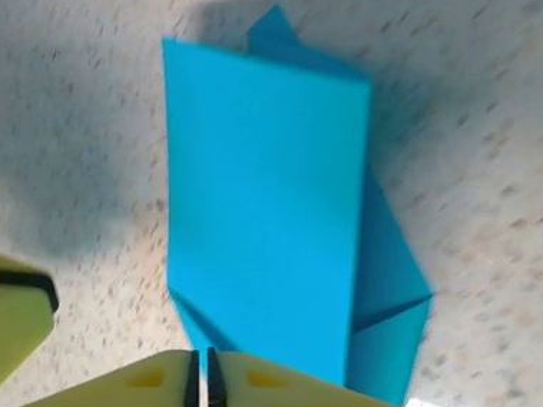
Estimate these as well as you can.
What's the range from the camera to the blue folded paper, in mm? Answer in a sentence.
The blue folded paper sits 150 millimeters from the camera.
